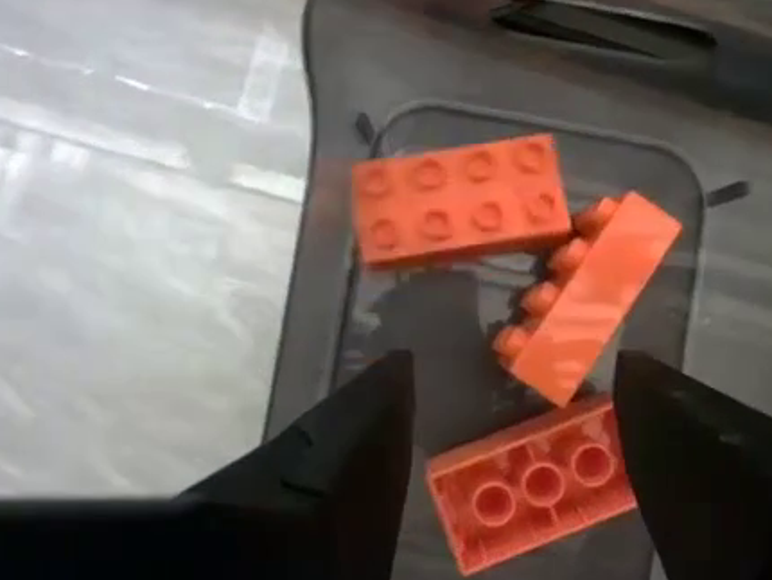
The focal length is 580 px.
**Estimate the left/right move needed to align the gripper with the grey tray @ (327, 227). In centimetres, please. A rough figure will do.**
Left by 5 cm

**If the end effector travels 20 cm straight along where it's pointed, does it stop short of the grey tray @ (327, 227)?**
No

